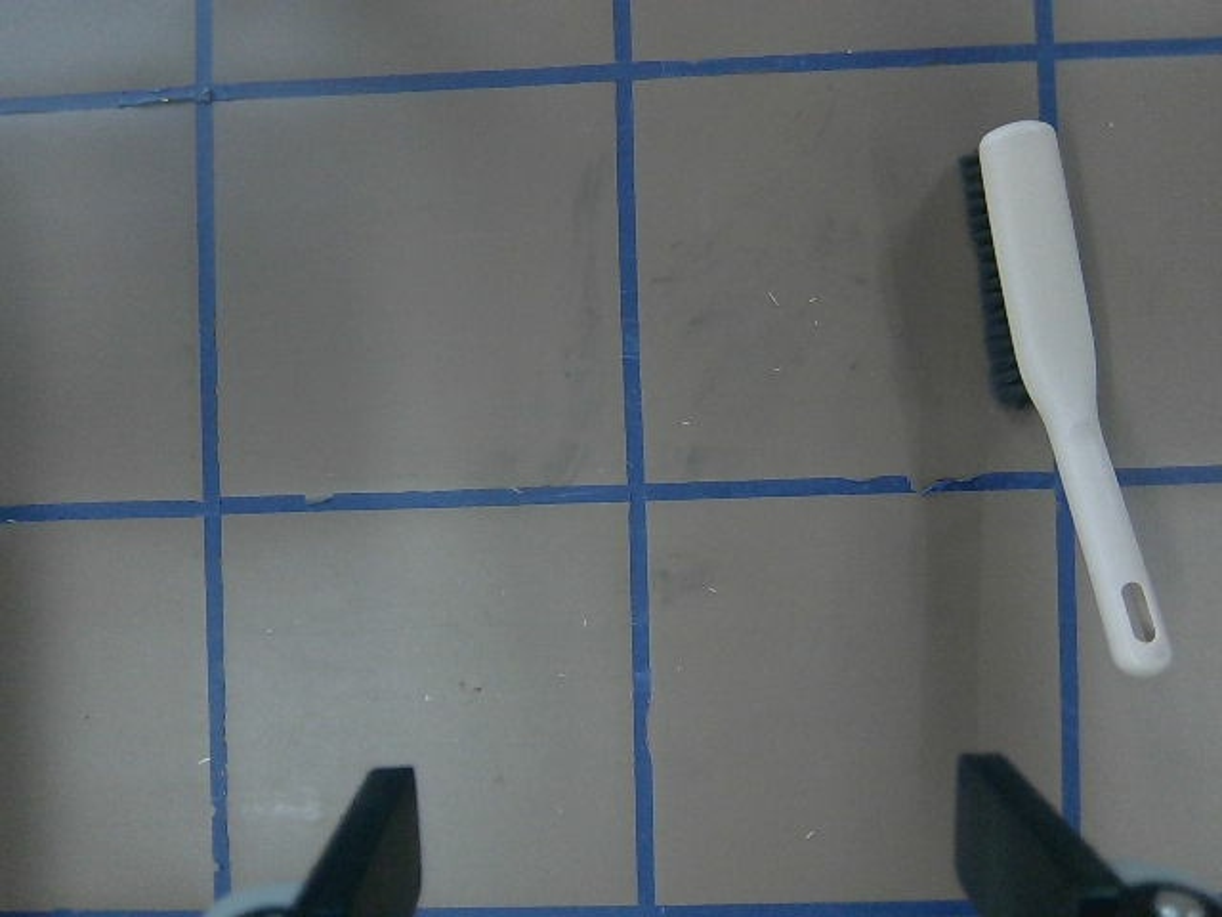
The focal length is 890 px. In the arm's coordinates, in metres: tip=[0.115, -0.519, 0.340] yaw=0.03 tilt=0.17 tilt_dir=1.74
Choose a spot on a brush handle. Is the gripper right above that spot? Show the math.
Brush handle: pixel (1127, 600)
Going straight down, the gripper lands at: (659, 604)
Error right in the picture ~ 0.215 m
Error up in the picture ~ 0.005 m
Picture right, in the arm's axes = (cos(yaw), sin(yaw)) = (cos(0.03), sin(0.03)) = (1.000, 0.030)
Picture up, in the arm's axes = (-sin(yaw), cos(yaw)) = (-0.030, 1.000)
Move = error right * picture right + error up * picture up = 0.215 * (1.000, 0.030) + 0.005 * (-0.030, 1.000) = (0.215, 0.011) m
New position = tip + move = (0.115, -0.519) + (0.215, 0.011) = (0.330, -0.508) m
Length of the move = sqrt(0.215**2 + 0.011**2) = 0.215 m
Lined up (within 0.02 m)? 0.215 >= 0.02, so no
